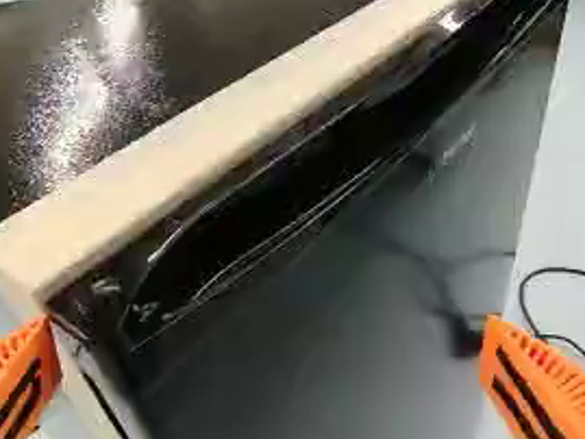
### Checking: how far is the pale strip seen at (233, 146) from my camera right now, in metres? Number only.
0.230

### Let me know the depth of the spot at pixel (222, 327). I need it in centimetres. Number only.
20.9

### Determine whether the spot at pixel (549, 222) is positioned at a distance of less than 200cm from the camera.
yes

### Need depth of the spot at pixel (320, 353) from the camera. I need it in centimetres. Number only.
28.9

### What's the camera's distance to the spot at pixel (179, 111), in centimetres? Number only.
26.3

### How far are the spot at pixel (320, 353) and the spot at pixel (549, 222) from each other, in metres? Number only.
1.268

